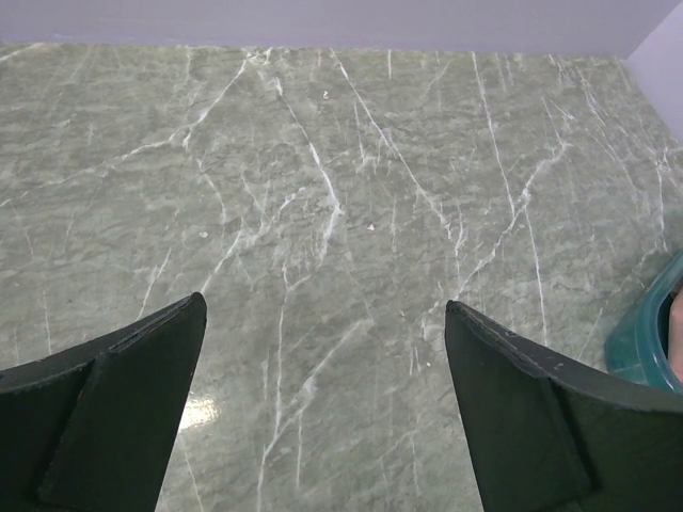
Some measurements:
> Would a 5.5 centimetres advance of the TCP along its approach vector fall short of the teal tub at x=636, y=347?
yes
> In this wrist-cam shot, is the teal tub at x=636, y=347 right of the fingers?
yes
